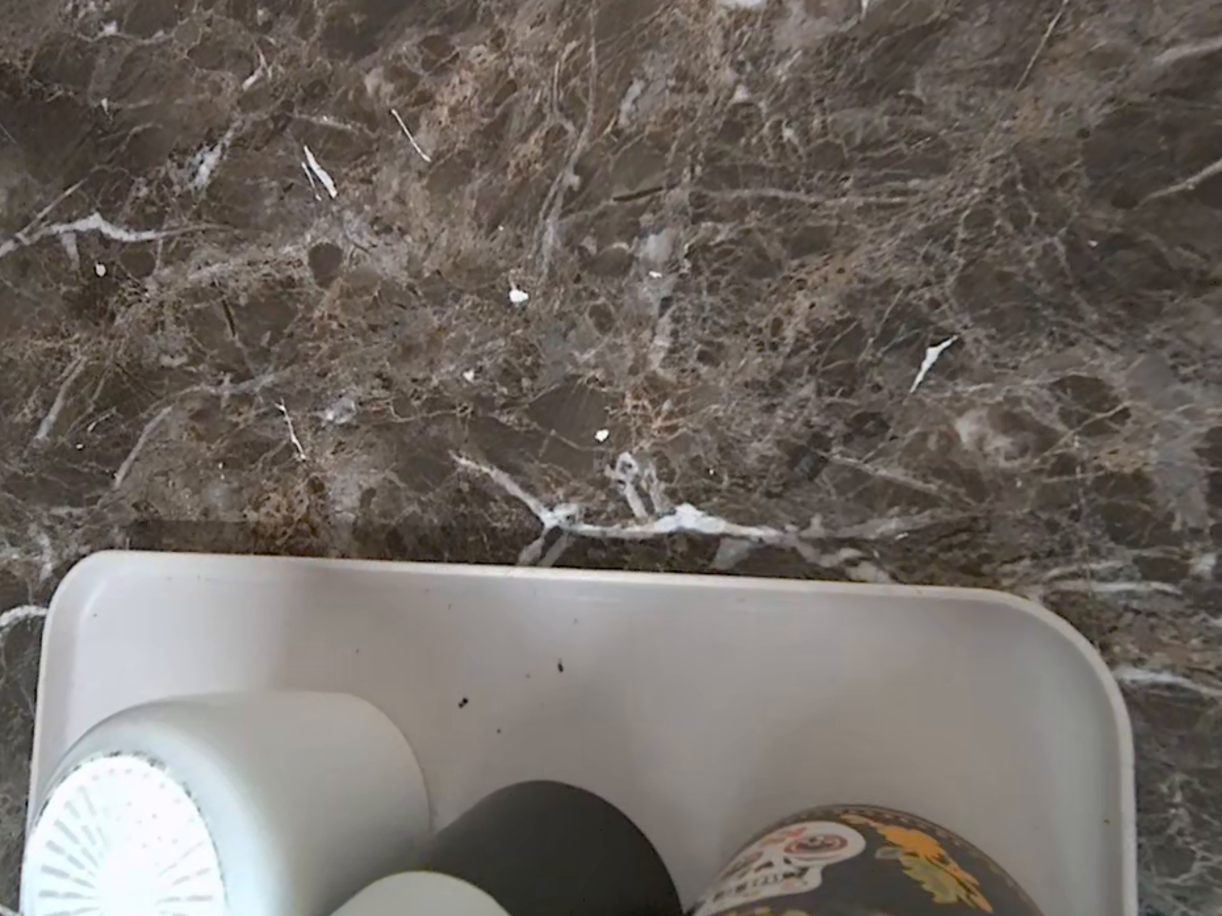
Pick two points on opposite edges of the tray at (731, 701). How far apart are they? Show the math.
True size ≈ 37.3 cm
Edge pixels: (67, 575), (1134, 891)
Size in the image = √((1134 − 67)² + (891 − 575)²) = 1113 px
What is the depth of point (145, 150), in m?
0.386
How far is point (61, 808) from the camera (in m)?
0.242
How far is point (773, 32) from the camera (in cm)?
28.2
